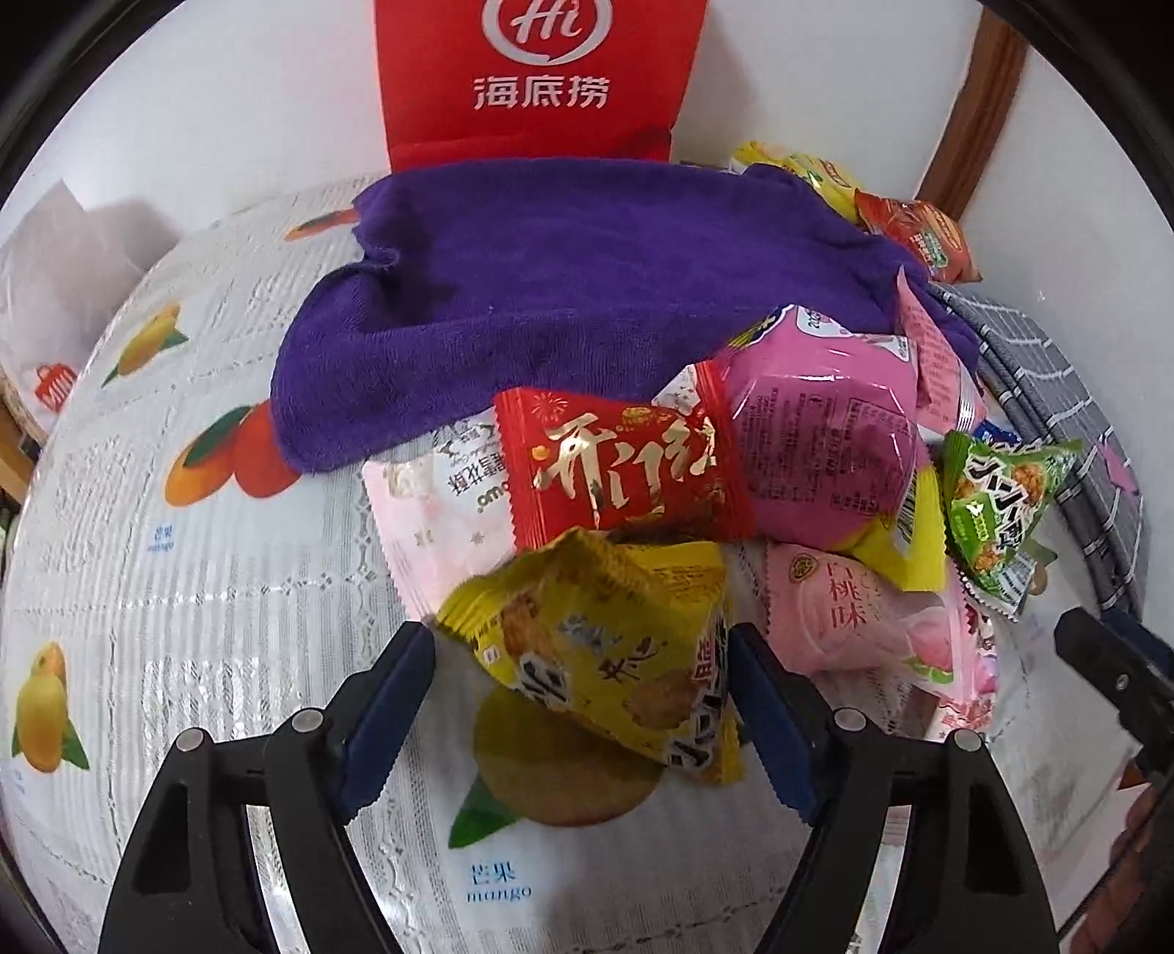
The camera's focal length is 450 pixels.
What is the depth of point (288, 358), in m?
0.13
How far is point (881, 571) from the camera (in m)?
0.12
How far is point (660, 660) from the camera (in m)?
0.09
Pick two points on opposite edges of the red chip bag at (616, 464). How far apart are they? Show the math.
Physical size ~ 6.5 cm
Endpoints: (509, 479), (735, 448)
Size in the image = sqrt((735 - 509)**2 + (479 - 448)**2) = 228 px
